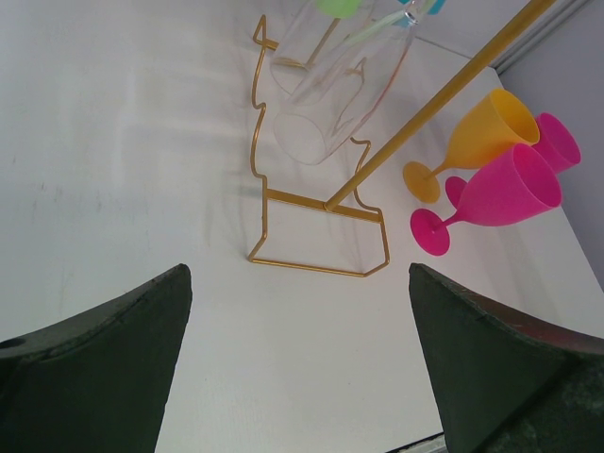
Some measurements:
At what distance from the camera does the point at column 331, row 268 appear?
About 42.8 cm.
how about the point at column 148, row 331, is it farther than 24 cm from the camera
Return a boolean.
False
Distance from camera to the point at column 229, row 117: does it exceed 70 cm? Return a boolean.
False
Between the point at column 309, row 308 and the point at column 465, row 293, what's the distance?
About 29.7 cm.
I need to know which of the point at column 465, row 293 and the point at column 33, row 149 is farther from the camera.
The point at column 33, row 149.
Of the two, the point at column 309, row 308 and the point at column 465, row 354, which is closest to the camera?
The point at column 465, row 354.
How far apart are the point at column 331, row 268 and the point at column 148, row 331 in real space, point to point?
About 33.0 cm.
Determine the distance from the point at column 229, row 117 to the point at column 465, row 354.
About 41.2 cm.
